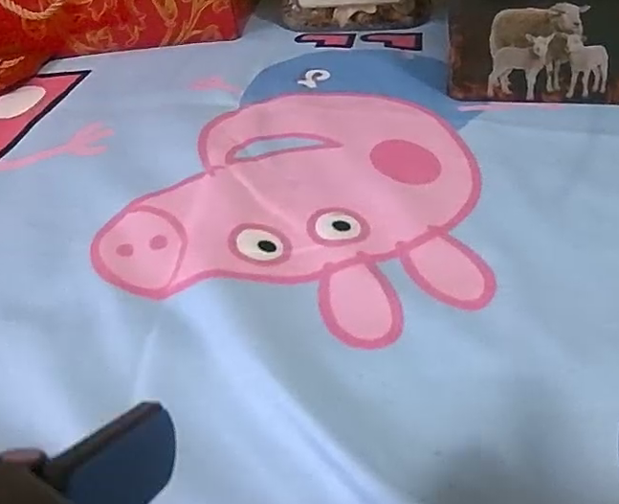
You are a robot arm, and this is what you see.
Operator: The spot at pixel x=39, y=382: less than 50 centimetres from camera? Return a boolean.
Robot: true
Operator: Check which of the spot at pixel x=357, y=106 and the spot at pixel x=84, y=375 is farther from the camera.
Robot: the spot at pixel x=357, y=106
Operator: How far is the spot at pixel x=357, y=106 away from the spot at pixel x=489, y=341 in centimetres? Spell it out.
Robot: sixteen centimetres
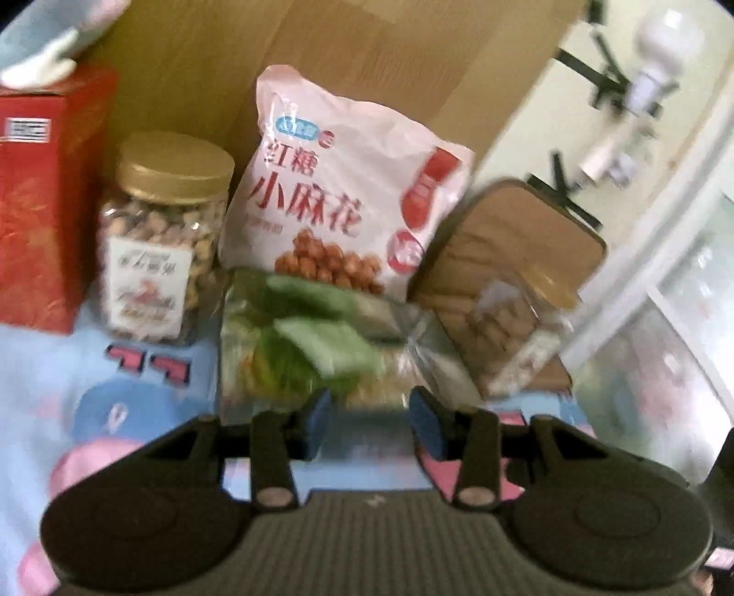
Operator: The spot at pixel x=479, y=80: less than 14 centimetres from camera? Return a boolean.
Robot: false
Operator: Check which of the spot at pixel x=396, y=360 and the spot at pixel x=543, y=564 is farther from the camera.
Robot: the spot at pixel x=396, y=360
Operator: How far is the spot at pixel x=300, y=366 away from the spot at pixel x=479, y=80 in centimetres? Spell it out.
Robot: thirty-one centimetres
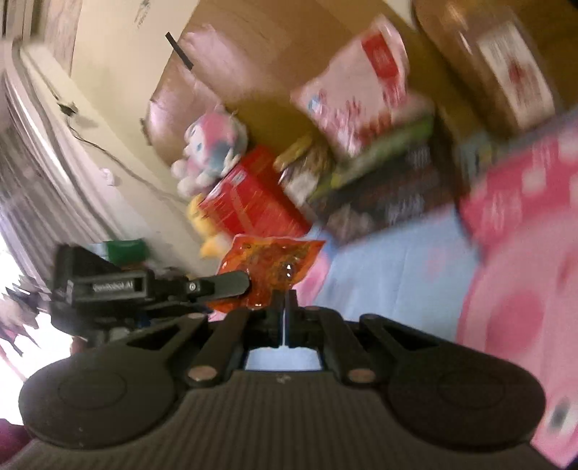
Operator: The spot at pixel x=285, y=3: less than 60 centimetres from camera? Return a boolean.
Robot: true
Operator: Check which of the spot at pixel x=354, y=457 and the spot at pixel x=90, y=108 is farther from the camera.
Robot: the spot at pixel x=90, y=108
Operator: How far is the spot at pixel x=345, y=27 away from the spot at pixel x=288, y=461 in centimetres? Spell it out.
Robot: fifty-one centimetres
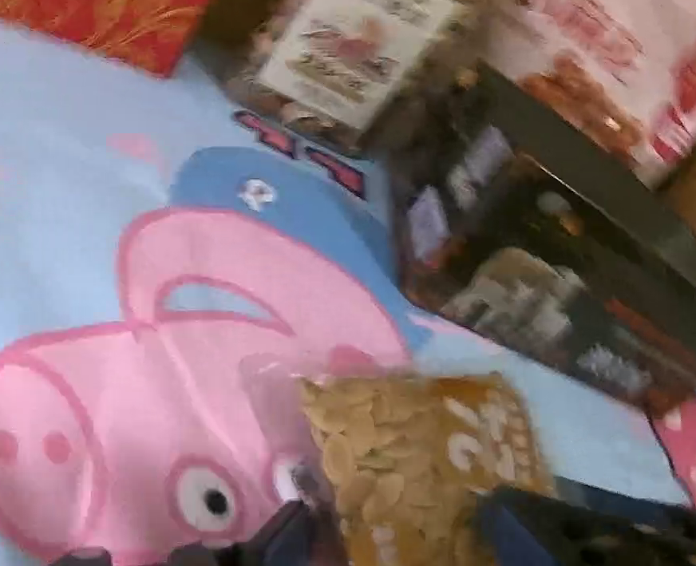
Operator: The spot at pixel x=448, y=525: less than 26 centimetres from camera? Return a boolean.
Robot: true
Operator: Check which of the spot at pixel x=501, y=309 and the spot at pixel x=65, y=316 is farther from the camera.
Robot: the spot at pixel x=501, y=309
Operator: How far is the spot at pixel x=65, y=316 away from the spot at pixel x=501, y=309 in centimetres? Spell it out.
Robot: eighteen centimetres
